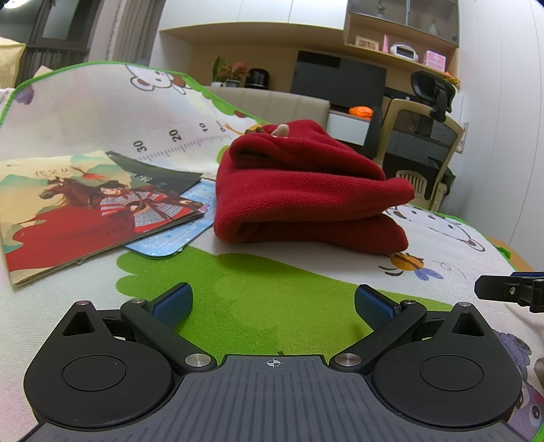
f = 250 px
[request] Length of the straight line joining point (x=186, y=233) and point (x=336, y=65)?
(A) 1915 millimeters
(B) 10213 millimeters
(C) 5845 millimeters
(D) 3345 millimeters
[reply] A
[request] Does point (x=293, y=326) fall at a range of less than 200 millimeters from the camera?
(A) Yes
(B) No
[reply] A
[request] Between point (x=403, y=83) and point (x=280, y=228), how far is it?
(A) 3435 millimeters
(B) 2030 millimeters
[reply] B
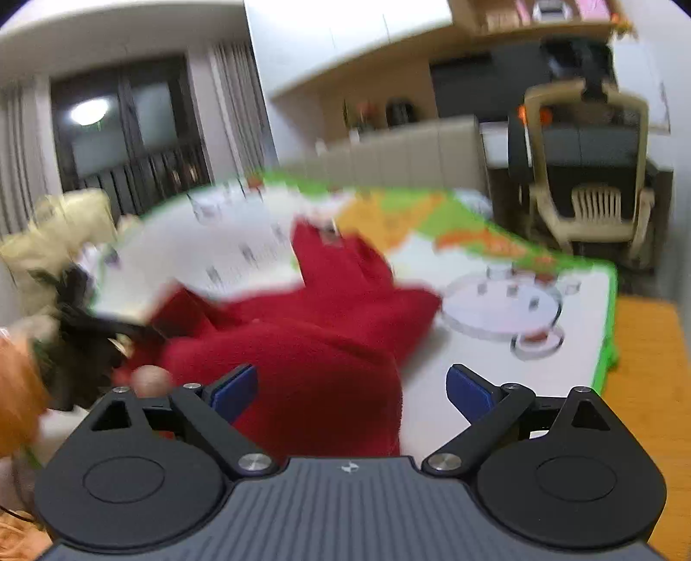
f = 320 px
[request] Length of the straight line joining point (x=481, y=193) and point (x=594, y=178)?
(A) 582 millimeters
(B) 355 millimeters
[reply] A
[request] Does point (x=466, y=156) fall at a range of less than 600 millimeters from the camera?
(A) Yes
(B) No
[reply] B
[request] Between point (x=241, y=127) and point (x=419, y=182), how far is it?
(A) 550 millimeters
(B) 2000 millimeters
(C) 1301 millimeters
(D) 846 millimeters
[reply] B
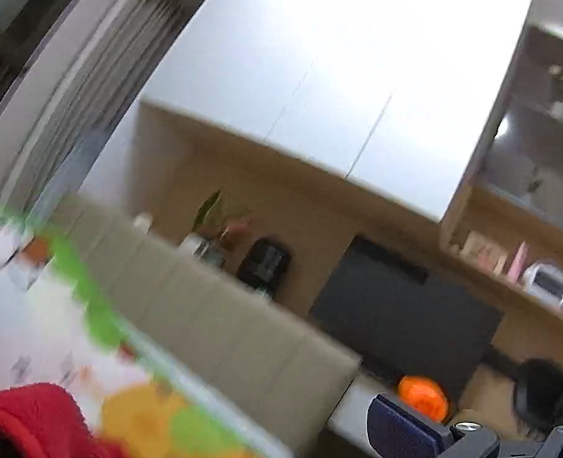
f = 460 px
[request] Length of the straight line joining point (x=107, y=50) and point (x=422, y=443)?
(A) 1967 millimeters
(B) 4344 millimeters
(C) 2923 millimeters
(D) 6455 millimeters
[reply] C
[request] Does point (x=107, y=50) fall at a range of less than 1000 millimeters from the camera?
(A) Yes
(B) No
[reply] B
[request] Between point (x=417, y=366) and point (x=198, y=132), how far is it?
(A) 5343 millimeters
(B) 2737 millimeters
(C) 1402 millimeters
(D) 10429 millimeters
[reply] C
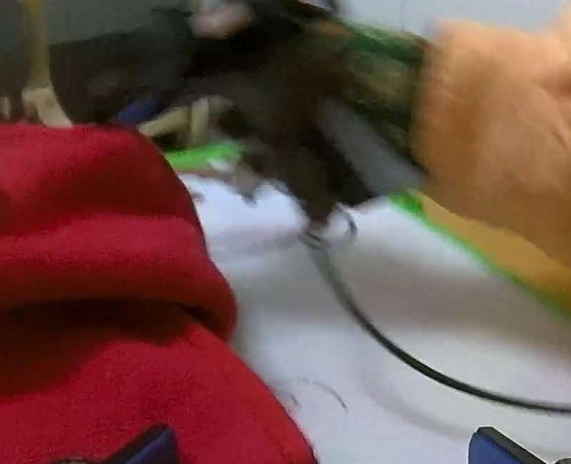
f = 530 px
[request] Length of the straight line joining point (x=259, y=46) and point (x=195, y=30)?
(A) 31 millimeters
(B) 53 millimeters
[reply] A
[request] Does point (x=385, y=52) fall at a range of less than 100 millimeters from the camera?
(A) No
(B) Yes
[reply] A
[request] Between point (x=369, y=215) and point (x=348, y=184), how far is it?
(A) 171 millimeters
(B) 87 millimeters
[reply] A
